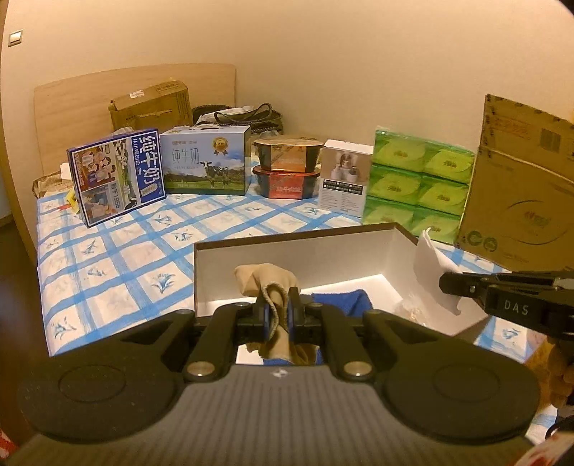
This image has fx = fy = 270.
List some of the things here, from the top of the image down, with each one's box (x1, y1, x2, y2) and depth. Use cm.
brown cardboard box: [109, 81, 192, 132], 118.7 cm
blue milk carton box: [160, 126, 251, 195], 77.6 cm
green tissue pack: [372, 128, 474, 184], 53.7 cm
blue milk carton box: [67, 130, 166, 228], 62.9 cm
instant noodle bowl: [254, 136, 324, 173], 74.9 cm
white product box: [319, 140, 373, 217], 69.2 cm
green tissue pack: [367, 165, 423, 205], 61.8 cm
instant noodle bowl: [253, 165, 320, 199], 79.4 cm
green tissue pack: [417, 175, 469, 215], 57.1 cm
green tissue pack: [362, 196, 460, 244], 59.2 cm
white open box: [194, 223, 488, 342], 47.2 cm
blue towel: [263, 289, 373, 366], 34.8 cm
clear plastic bag: [393, 294, 428, 327], 37.8 cm

